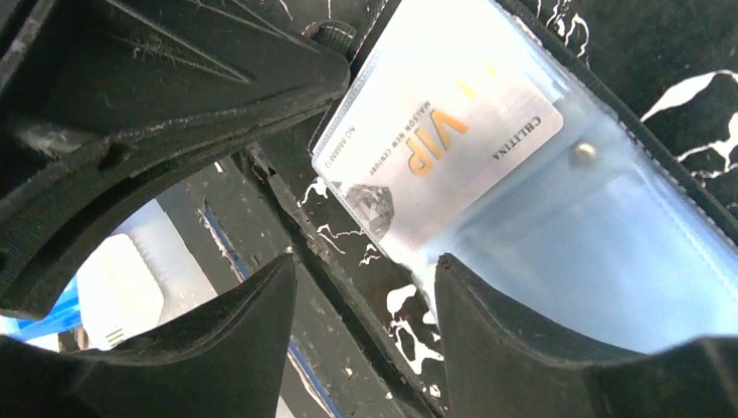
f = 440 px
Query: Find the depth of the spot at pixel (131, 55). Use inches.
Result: Estimated at 4.6in.
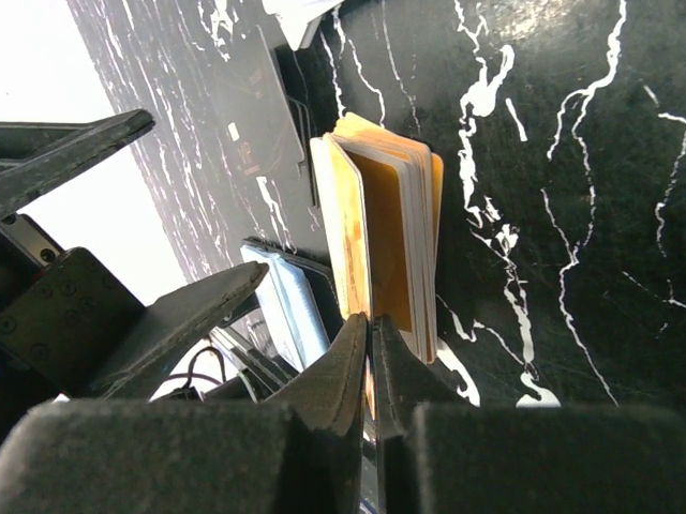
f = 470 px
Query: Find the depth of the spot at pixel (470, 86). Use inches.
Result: Estimated at 4.8in.
